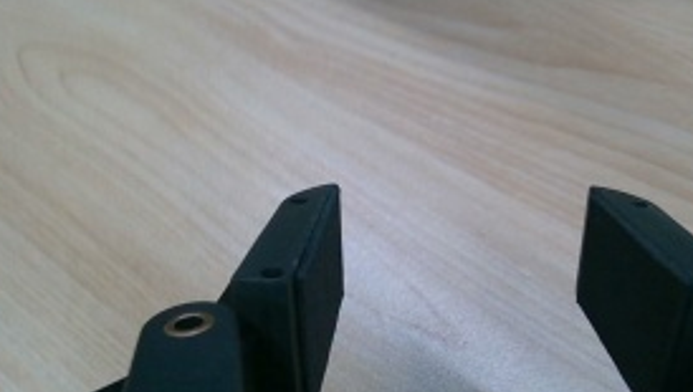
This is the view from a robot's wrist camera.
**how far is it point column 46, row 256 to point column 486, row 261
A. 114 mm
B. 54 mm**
A.

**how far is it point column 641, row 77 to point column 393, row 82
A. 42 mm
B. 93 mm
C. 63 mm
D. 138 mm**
B.

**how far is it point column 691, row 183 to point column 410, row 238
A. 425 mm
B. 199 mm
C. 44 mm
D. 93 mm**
D.

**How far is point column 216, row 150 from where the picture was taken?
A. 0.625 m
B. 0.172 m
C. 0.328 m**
B.

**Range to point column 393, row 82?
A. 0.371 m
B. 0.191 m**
B.

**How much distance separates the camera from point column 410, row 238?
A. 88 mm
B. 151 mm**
B.

